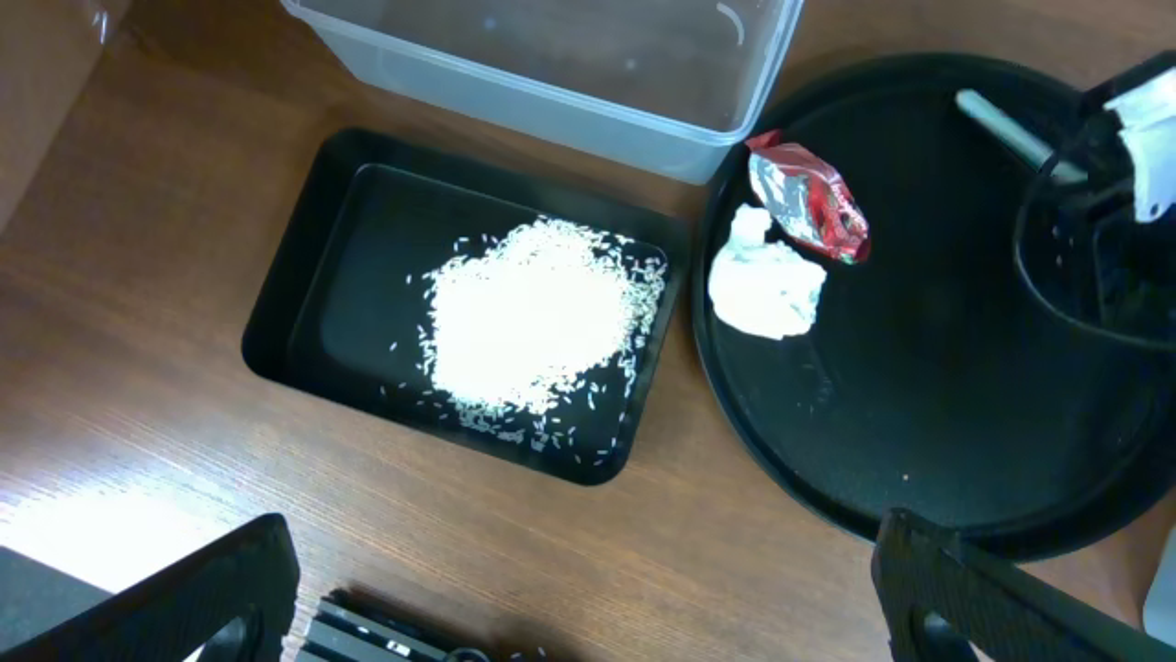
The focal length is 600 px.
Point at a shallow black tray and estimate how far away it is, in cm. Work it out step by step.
Location: (397, 199)
Opposite edges: (284, 237), (655, 361)
Size in pixels = √((655 - 284)² + (361 - 237)²) = 391 px
Real size ≈ 27.3 cm
Depth = focal length × real size / size in pixels = 600 × 27.3 / 391 = 41.9 cm
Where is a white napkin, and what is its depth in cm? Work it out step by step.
Location: (765, 284)
Opposite edges: (718, 253), (818, 301)
Size in pixels = √((818 - 718)² + (301 - 253)²) = 111 px
Real size ≈ 7.5 cm
Depth = focal length × real size / size in pixels = 600 × 7.5 / 111 = 40.5 cm
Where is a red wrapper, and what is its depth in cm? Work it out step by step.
Location: (798, 184)
Opposite edges: (780, 222), (838, 173)
Size in pixels = √((838 - 780)² + (222 - 173)²) = 76 px
Real size ≈ 4.9 cm
Depth = focal length × real size / size in pixels = 600 × 4.9 / 76 = 38.7 cm
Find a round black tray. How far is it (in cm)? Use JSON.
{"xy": [945, 407], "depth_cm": 41.4}
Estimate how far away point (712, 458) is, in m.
0.41
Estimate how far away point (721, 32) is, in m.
0.47
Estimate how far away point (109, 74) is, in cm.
47.4
